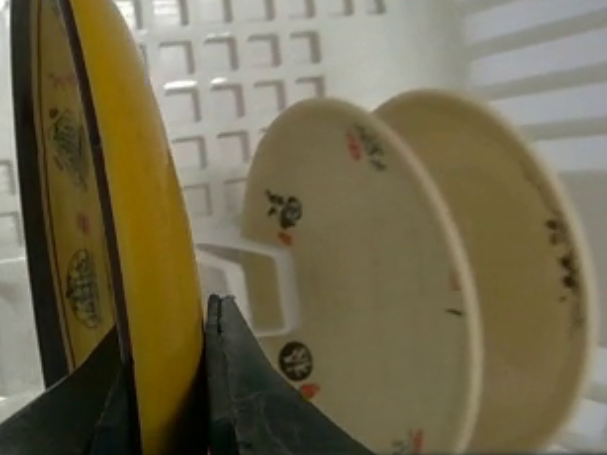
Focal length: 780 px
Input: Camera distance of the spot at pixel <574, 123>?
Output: Approx. 34.9 centimetres
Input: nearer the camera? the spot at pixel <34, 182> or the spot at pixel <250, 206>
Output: The spot at pixel <34, 182>
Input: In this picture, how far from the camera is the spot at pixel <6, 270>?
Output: Approx. 31.4 centimetres
